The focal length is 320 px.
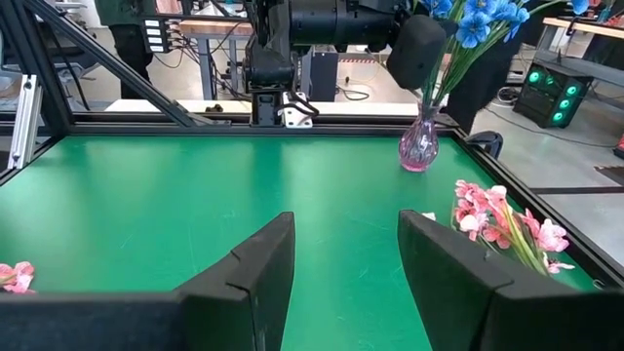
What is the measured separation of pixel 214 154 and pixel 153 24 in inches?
62.12

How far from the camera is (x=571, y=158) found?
2345 millimetres

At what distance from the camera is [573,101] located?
8.843 feet

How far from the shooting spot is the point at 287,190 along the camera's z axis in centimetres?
45.4

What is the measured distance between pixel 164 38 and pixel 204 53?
0.808 feet

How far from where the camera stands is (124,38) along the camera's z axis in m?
1.822

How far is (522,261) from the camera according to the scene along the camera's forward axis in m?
0.335

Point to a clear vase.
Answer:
(419,146)

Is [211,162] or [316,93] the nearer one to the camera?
[211,162]

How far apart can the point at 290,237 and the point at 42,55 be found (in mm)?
614

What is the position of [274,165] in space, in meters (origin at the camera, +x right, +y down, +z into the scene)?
(-0.059, -0.013, 0.511)

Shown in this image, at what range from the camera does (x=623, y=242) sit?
1.599 meters

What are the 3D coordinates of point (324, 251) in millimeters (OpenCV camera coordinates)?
(15, 89, 360)

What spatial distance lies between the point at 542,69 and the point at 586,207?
1.594 metres

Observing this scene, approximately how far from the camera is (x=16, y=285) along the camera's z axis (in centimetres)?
27.4

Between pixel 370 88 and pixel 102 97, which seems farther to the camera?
pixel 370 88

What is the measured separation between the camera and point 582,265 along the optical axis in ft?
1.165

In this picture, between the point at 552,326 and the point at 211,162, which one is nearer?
the point at 552,326
